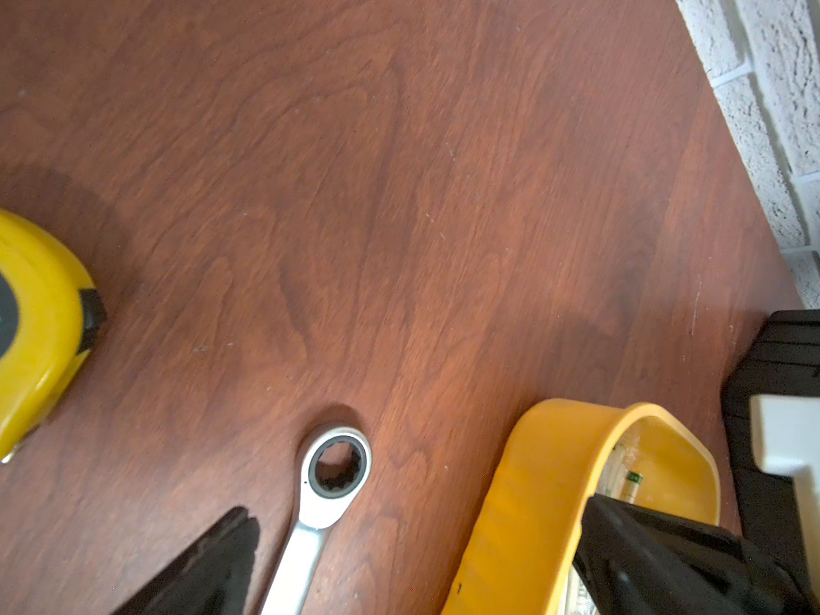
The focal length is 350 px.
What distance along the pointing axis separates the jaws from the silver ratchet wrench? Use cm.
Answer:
Close to 3.5cm.
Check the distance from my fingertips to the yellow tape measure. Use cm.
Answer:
11.4cm, roughly.
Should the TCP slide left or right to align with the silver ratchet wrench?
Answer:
Looks like left.
